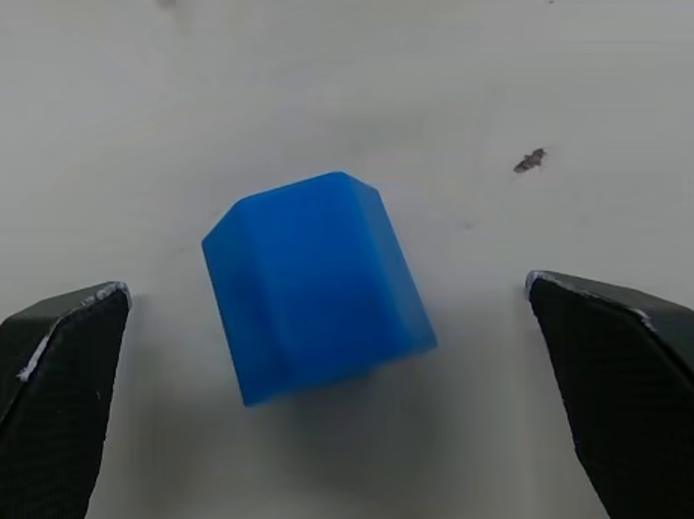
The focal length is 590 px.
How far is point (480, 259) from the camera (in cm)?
10.8
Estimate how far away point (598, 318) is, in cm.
7.9
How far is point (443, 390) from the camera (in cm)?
10.1
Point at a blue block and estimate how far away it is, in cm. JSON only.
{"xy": [316, 283], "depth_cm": 8.5}
